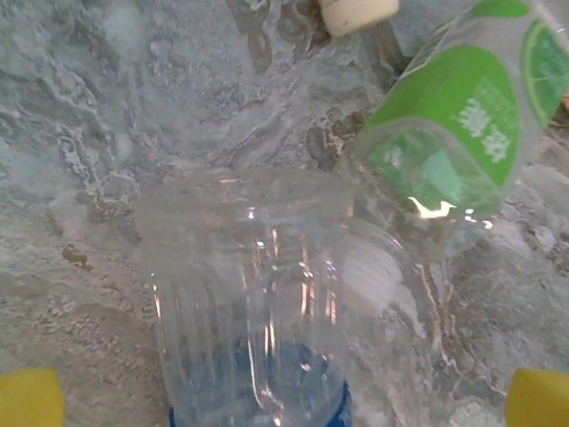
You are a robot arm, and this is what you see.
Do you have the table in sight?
yep
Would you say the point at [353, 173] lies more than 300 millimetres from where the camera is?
nope
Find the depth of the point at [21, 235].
Looks like 158 millimetres.
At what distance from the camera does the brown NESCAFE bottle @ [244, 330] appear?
This photo doesn't show any brown NESCAFE bottle.
